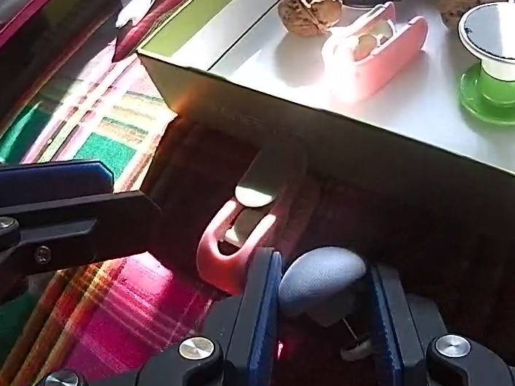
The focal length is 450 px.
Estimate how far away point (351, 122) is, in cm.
11.8
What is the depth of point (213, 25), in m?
0.191
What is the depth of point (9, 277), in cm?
8.2
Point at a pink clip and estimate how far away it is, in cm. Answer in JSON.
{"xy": [384, 46], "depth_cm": 16.1}
